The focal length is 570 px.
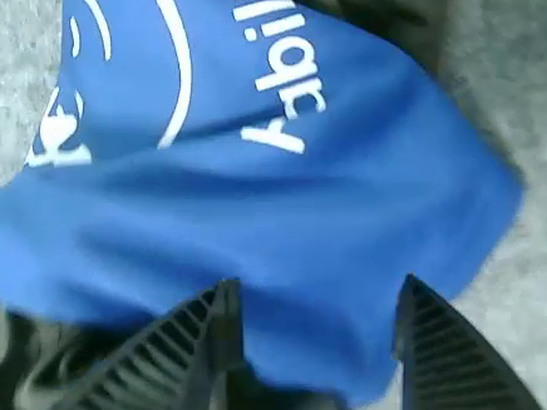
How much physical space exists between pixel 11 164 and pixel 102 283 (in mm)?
135

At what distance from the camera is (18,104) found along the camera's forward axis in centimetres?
25.1

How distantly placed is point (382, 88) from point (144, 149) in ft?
0.246

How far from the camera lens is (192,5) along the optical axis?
0.524 ft

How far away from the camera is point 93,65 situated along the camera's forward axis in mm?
178

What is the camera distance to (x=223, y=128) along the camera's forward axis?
0.174 m

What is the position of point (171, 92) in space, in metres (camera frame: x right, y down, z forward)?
(-0.031, -0.034, 0.173)

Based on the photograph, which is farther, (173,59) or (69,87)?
(69,87)

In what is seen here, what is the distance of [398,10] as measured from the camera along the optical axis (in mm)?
171

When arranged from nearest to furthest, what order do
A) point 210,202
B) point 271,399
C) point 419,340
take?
point 419,340, point 210,202, point 271,399

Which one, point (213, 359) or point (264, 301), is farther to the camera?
point (264, 301)

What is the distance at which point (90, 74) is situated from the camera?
0.589 feet

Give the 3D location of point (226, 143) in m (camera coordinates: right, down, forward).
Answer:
(-0.014, -0.018, 0.165)

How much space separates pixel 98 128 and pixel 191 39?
47 mm

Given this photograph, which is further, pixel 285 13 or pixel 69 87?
pixel 69 87

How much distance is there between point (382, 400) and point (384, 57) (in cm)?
12.5

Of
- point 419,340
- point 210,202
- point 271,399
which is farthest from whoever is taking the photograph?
point 271,399

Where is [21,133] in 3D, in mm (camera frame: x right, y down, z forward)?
(-112, -32, 253)

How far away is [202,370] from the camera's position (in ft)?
0.356

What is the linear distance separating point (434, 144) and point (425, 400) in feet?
0.311

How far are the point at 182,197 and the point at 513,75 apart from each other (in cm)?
10.8

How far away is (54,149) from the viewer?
209 millimetres

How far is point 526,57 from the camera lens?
17.3 cm
